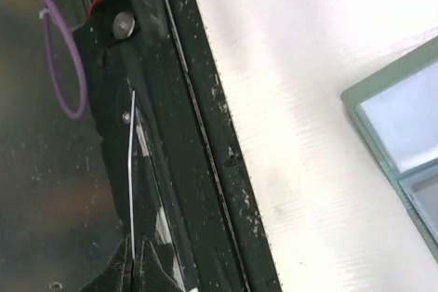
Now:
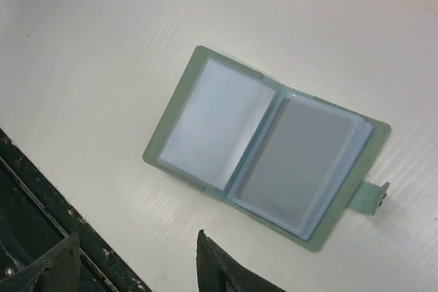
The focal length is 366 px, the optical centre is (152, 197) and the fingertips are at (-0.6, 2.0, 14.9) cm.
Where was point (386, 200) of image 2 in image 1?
out of view
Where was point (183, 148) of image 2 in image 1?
[390, 109]
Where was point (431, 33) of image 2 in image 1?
out of view
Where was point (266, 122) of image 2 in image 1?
out of view
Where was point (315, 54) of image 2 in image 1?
out of view
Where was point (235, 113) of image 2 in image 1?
out of view
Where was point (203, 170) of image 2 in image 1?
[394, 142]
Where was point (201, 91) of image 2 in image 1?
out of view
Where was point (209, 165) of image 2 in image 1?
[403, 142]
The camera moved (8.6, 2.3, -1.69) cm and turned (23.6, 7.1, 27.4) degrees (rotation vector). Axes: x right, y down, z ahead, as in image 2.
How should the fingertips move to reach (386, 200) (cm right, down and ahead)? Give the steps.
Match in image 1: out of view, so can't triangulate
Depth ~ 25.1 cm
Right of the camera ~ 16.3 cm
Down from the camera ~ 0.2 cm
From the fingertips = (right, down, depth) - fingertips = (16.3, 0.2, 25.1) - (-0.6, 2.0, 14.9) = (16.9, -1.8, 10.2) cm
Between the fingers? no
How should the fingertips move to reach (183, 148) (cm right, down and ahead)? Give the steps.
Match in image 1: (390, 109)
Lens distortion: small
With the camera's turn undone = (390, 109) rotated by (-23.6, -7.1, -27.4) degrees = (294, 179)
Parallax in x = 294 - 183 = 111 px
Pixels from centre = 294 - 152 = 142 px
Depth = (focal length * move right - pixels from centre * move ahead) / parallax = (366 * 8.6 - 142 * (-1.69)) / 111 = (3147.6 - (-239.98)) / 111 = 3387.58 / 111 = 30.5 cm
Right of the camera = (x - centre x) * depth / focal length = (183 - 152) * 30.5 / 366 = 2.6 cm
Down from the camera = (y - centre y) * depth / focal length = (148 - 197) * 30.5 / 366 = -4.1 cm
From the fingertips = (right, down, depth) - fingertips = (2.6, -4.1, 30.5) - (-0.6, 2.0, 14.9) = (3.2, -6.1, 15.6) cm
Between the fingers? no
